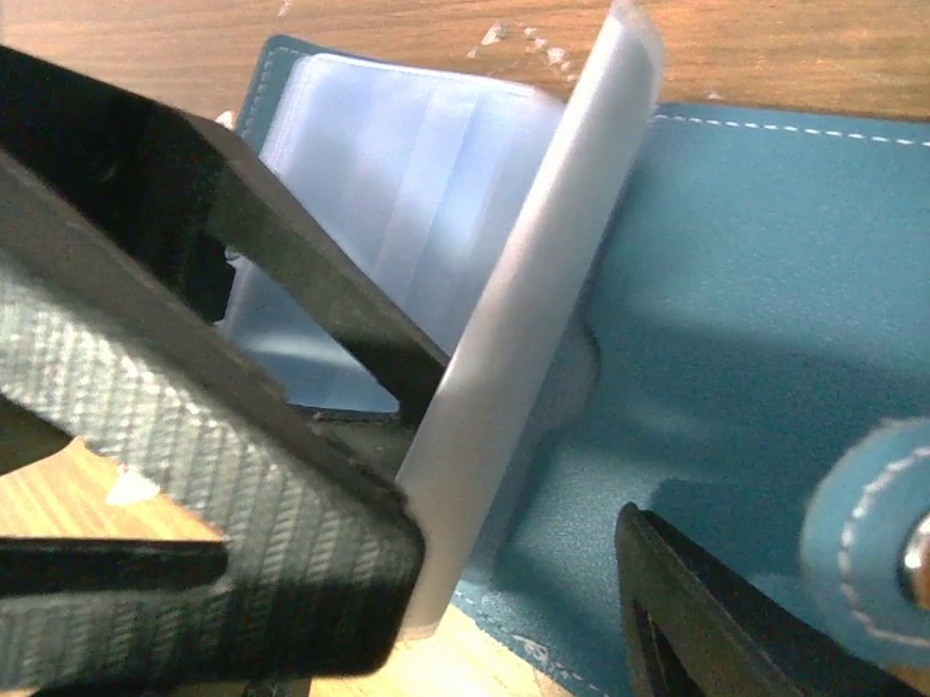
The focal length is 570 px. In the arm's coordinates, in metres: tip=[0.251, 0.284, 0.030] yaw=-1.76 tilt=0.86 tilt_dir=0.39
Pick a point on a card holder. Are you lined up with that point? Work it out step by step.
Card holder: pixel (756, 291)
Where the gripper would land if lowered straight down: (470, 546)
Gap right in the picture: about 0.047 m
Gap up in the picture: about 0.042 m
Picture right, in the arm's axes = (cos(yaw), sin(yaw)) = (cos(-1.76), sin(-1.76)) = (-0.188, -0.982)
Picture up, in the arm's axes = (-sin(yaw), cos(yaw)) = (0.982, -0.188)
Move = gap right * picture right + gap up * picture up = 0.047 * (-0.188, -0.982) + 0.042 * (0.982, -0.188) = (0.032, -0.054) m
New position = tip + move = (0.251, 0.284) + (0.032, -0.054) = (0.283, 0.230) m
Length of the move = sqrt(0.032^2 + (-0.054)^2) = 0.063 m
Lined up (within 0.02 m)? 0.063 >= 0.02, so no
